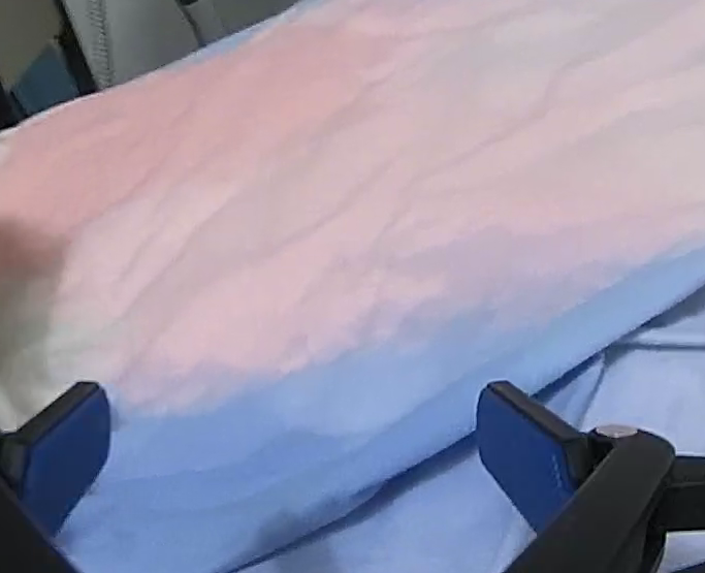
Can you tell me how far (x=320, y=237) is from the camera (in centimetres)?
34.1

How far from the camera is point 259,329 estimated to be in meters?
0.312

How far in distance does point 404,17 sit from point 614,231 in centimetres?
24.7

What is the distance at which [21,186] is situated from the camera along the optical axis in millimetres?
517

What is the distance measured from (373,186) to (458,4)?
16.8cm

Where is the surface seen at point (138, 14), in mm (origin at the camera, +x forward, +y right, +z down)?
(1622, -483, -614)

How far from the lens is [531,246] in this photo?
289 millimetres

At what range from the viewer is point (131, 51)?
168.3 centimetres

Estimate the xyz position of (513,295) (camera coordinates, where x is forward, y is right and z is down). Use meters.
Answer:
(0.273, 0.058, 0.004)

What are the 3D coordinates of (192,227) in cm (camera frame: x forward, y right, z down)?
(38.9, -8.2, -3.0)

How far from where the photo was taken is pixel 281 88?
1.505 ft

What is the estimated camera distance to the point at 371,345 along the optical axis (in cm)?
28.2

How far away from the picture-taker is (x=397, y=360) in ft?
0.886

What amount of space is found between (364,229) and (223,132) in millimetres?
157

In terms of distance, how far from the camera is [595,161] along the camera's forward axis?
31.0 centimetres

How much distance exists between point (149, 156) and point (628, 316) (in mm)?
328
